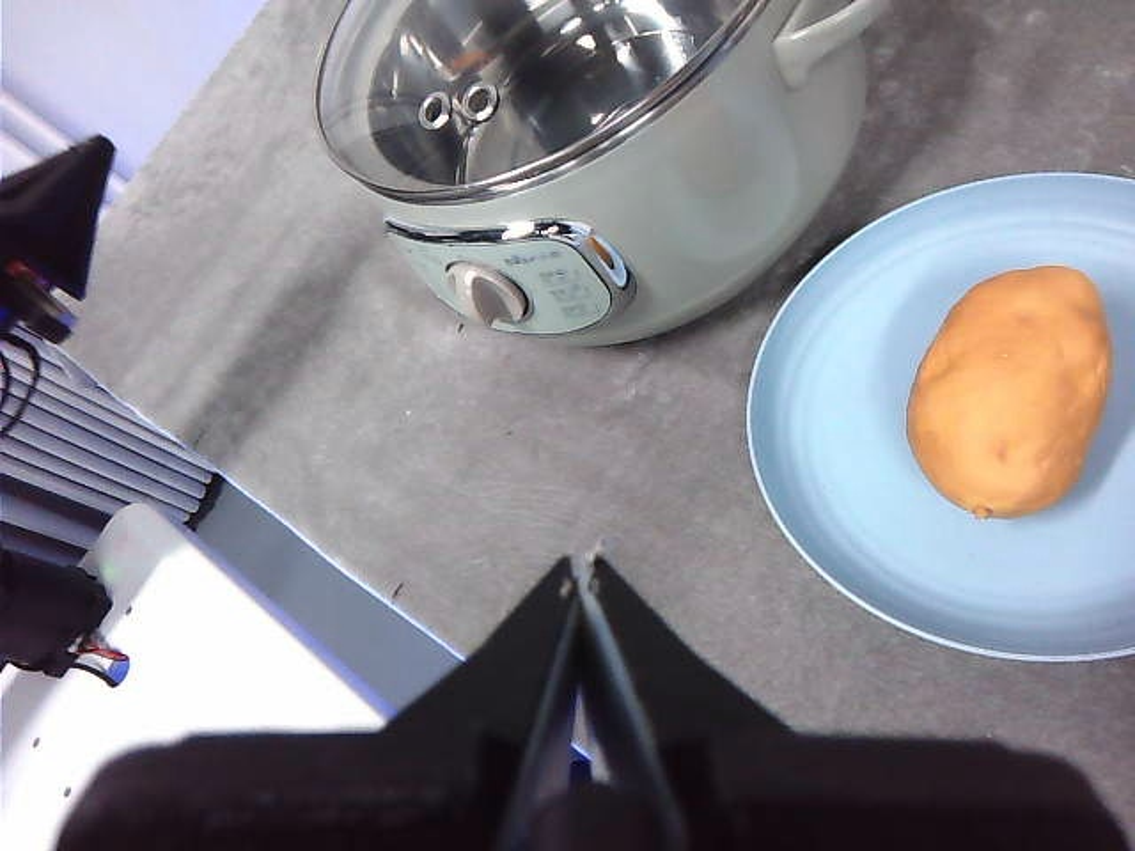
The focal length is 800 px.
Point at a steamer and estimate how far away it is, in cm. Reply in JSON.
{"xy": [710, 197], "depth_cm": 32.6}
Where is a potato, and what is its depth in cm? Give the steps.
Pixel: (1009, 392)
Endpoints: (971, 510), (1052, 266)
Apparent span = sqrt((1052 - 971)^2 + (510 - 266)^2) = 257 px
Physical span ≈ 9.1 cm
Depth = focal length * physical span / apparent span = 800 * 9.1 / 257 = 28.3 cm
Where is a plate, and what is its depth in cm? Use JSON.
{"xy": [834, 445], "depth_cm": 34.2}
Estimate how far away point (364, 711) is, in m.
0.399
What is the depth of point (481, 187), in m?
0.318
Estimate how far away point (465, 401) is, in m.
0.455
